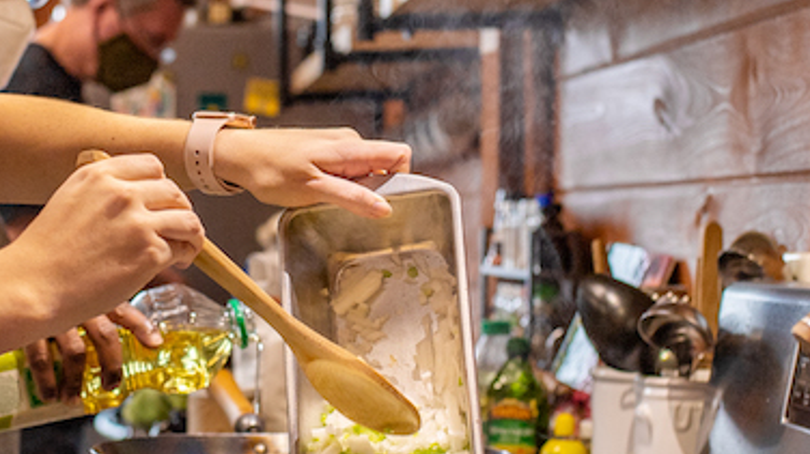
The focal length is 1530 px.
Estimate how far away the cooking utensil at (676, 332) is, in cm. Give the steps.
Opposite edges: (668, 293), (668, 377)
Real span ≈ 10.5 cm
Span in the image = 377 - 293 = 84 px
Depth = focal length · real span / span in the image = 1530 · 10.5 / 84 = 191.2 cm
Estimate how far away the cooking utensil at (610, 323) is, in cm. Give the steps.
Opposite edges: (609, 276), (609, 367)
Real span ≈ 11.9 cm
Span in the image = 367 - 276 = 91 px
Depth = focal length · real span / span in the image = 1530 · 11.9 / 91 = 200.1 cm
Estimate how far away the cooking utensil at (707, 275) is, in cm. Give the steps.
Opposite edges: (715, 222), (709, 329)
Real span ≈ 14.8 cm
Span in the image = √((715 - 709)² + (329 - 222)²) = 107 px
Depth = focal length · real span / span in the image = 1530 · 14.8 / 107 = 211.6 cm
